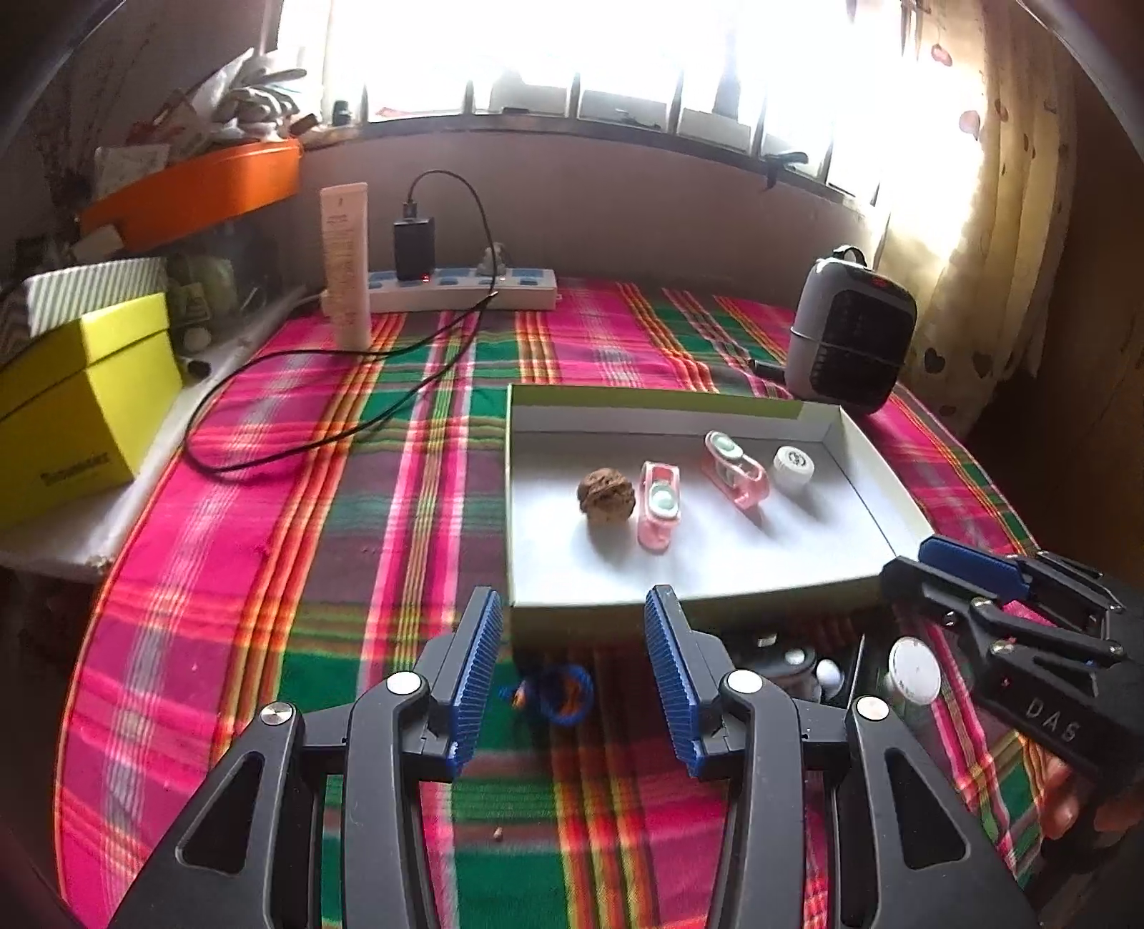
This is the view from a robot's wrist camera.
Viewed upside down, would the power strip near (455, 288) look higher in the photo than the white round cap near (915, 672)?
a. no
b. yes

a.

Pulled directly away from the camera, would the power strip near (455, 288) lead the way ahead of the white round cap near (915, 672)?
a. no
b. yes

b.

Reading the image from its right edge, does the walnut near (605, 494) come later than the white round cap near (915, 672)?
a. yes
b. no

a.

To touch the white round cap near (915, 672) and then the walnut near (605, 494), should the gripper travel to the right or left?
a. left
b. right

a.

Which direction should the white round cap near (915, 672) be pushed, toward the camera or away from the camera, so it ends up the same distance from the lens as the power strip near (455, 288)?
a. toward the camera
b. away from the camera

b.

In a list sorted by increasing x-coordinate, would an object exactly at the image centre come before or after the white tray near (812, 549)?
a. after
b. before

b.

